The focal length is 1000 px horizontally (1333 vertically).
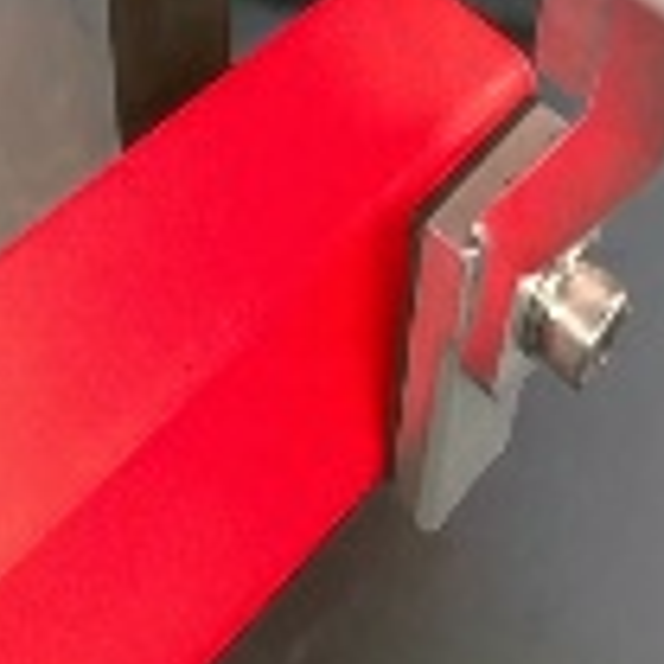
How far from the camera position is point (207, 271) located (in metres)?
0.122

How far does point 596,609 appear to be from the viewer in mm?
155

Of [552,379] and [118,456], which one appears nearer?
[118,456]

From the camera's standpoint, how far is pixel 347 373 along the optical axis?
0.136m

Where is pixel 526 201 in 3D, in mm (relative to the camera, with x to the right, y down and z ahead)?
(21, -11, 116)

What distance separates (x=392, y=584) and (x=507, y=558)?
1.9 centimetres

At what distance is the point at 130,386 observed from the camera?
11.2 cm

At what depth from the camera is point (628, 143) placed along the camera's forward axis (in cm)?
11.1

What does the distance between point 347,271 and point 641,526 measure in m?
0.067

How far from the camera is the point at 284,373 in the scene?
12.5 cm

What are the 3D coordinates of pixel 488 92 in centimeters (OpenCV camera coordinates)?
(2.1, -2.4, 14.3)

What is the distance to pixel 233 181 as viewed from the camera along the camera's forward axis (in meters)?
0.129

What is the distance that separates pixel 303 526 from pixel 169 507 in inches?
1.15

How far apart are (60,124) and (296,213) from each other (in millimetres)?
91

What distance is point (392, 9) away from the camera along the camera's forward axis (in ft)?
0.492

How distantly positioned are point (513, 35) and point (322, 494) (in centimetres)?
10.9

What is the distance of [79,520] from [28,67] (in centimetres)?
12.4

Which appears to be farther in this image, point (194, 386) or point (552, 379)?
point (552, 379)

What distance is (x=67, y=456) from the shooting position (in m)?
0.106

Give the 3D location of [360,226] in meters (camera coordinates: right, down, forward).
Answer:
(0.003, -0.010, 0.129)
